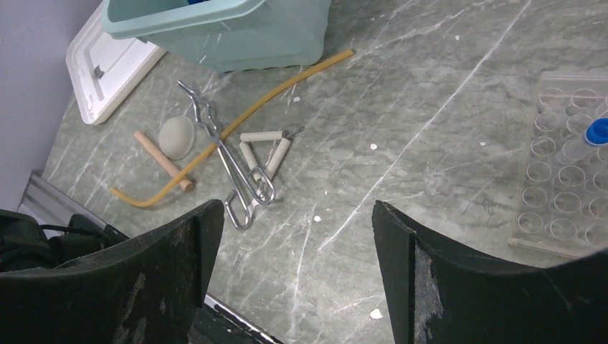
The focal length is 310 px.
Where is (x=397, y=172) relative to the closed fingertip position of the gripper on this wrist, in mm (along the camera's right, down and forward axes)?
(91, -17, 152)

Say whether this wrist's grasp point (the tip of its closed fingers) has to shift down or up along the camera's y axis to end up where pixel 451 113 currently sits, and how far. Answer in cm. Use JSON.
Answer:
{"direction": "up", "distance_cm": 7.2}

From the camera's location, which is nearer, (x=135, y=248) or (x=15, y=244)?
(x=135, y=248)

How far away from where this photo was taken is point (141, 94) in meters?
0.504

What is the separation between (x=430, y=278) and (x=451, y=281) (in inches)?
0.47

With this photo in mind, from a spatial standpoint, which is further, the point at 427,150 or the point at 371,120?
the point at 371,120

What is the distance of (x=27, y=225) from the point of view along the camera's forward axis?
1.237 feet

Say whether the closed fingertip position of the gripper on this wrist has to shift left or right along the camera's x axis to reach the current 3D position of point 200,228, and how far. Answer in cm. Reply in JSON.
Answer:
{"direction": "left", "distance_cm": 3.6}

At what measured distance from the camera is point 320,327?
1.008 ft

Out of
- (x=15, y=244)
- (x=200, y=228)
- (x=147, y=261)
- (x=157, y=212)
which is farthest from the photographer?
(x=157, y=212)

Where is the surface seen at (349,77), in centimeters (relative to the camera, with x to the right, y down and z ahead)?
(4.4, -10.2, 34.2)

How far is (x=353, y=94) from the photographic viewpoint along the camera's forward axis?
0.336 meters

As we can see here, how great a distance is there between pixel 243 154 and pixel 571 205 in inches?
12.85

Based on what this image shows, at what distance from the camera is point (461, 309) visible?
0.204ft

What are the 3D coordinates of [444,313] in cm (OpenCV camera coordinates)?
(3.1, 3.2, 7.0)

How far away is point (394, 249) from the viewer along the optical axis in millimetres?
110

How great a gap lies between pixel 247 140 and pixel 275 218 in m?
0.099

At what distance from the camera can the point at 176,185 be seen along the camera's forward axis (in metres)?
0.433

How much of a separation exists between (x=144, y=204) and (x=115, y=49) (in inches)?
12.44

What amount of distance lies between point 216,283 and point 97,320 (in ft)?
1.095

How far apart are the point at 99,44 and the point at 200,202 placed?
0.420 meters

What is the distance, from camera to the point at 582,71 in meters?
0.249

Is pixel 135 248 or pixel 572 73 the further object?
pixel 572 73

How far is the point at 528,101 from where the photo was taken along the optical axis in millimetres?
263

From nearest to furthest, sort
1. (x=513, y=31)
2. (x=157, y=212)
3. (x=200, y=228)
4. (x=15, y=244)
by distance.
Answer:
(x=200, y=228) → (x=513, y=31) → (x=15, y=244) → (x=157, y=212)

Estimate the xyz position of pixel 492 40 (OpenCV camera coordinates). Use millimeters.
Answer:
(169, -120, 284)

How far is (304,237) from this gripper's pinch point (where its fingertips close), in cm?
19.0
